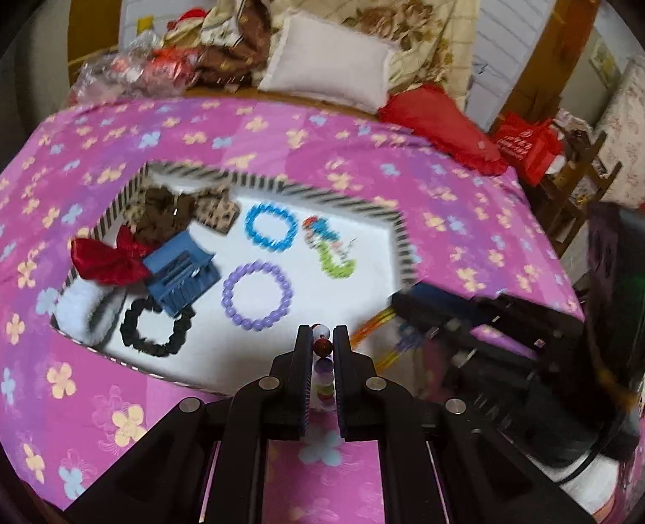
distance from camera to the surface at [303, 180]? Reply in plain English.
Close to 35.0 cm.
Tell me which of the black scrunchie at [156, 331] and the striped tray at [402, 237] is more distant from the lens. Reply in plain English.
the striped tray
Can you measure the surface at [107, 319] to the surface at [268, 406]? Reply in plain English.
About 19.1 cm apart.
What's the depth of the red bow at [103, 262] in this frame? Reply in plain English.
Roughly 14.5 cm from the viewpoint.
